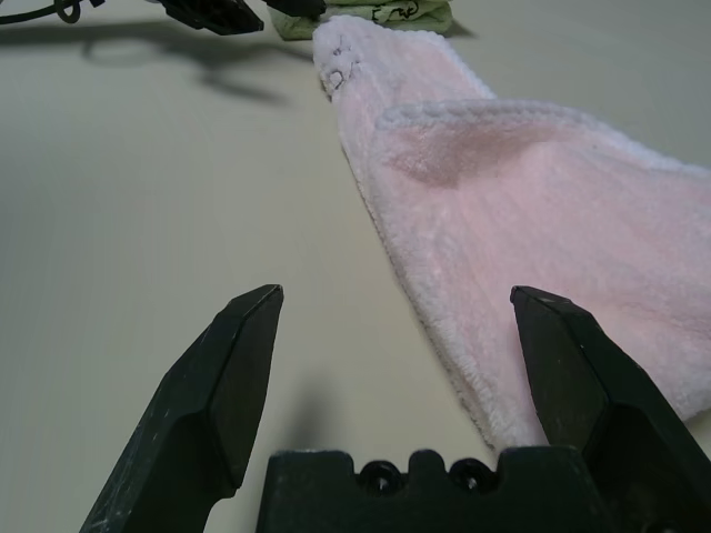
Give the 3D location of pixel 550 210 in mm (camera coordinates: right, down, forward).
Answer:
(84, -23, 181)

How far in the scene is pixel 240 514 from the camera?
0.385 ft

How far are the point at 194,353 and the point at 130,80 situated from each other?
0.899 ft

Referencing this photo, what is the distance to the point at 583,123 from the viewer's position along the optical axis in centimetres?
19.9

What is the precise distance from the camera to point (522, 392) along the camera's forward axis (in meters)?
0.134

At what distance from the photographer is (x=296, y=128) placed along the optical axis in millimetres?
264

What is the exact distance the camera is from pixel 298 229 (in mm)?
200

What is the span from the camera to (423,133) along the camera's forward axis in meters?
0.181

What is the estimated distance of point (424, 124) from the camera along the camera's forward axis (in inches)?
7.09

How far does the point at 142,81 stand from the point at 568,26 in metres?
0.428

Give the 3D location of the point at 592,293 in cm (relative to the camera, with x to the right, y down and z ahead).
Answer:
(8.7, 1.0, 15.5)

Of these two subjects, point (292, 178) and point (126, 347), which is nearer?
point (126, 347)

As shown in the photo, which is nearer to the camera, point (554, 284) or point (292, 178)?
point (554, 284)

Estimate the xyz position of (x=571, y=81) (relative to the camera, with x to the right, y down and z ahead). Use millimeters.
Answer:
(182, -150, 353)

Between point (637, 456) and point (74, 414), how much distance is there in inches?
5.71

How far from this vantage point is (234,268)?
0.589ft

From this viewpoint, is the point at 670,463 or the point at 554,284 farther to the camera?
the point at 554,284

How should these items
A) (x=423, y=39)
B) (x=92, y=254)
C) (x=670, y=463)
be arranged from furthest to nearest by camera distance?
(x=423, y=39) > (x=92, y=254) > (x=670, y=463)

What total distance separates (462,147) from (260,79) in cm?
18.1

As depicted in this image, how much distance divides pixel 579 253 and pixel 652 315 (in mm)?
33

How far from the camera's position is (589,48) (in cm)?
41.3

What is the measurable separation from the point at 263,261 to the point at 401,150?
74mm

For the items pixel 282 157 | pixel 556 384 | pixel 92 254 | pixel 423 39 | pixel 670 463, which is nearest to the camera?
pixel 670 463
